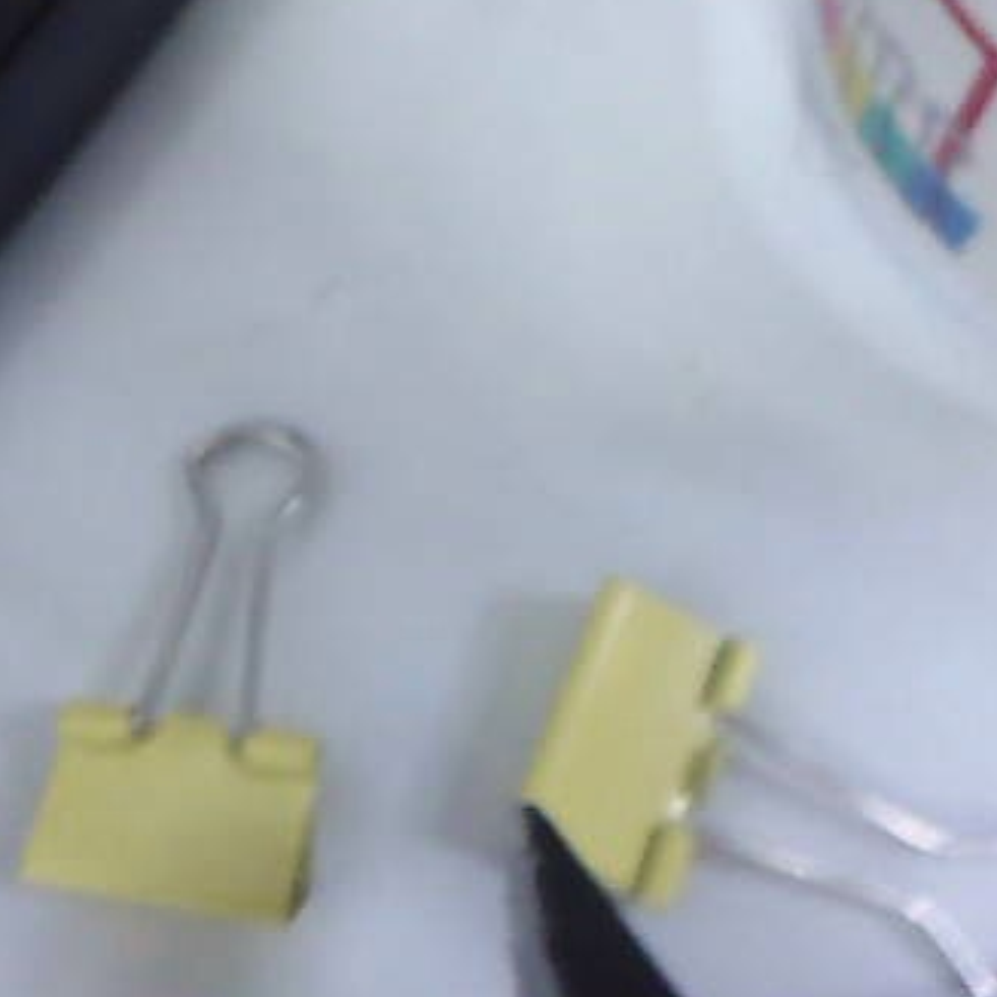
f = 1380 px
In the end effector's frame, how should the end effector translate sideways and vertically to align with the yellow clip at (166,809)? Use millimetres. left: 8 mm; down: 24 mm
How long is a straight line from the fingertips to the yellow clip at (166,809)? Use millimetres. 36 mm
